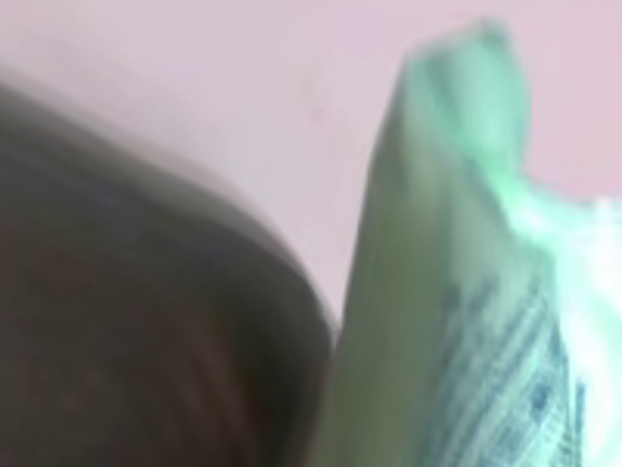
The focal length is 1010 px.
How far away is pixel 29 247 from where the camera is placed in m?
0.40

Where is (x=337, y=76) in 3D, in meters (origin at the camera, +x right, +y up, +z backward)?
(0.016, 0.089, -0.592)

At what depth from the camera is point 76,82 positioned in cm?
65.9

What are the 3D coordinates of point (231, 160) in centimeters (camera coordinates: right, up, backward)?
(-5.0, 4.5, -65.2)

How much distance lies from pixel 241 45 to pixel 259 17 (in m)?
0.02

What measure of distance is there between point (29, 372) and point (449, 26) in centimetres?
28.3

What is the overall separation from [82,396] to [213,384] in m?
0.07

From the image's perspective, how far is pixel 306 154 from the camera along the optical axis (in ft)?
2.07

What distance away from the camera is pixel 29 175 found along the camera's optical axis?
1.254ft

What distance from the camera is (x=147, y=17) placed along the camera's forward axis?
24.16 inches

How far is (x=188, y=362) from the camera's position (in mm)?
399

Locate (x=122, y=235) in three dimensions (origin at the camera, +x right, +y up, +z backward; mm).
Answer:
(-71, -1, -388)

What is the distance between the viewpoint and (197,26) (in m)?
0.61

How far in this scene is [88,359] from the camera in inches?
16.61

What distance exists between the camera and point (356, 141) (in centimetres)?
61.2
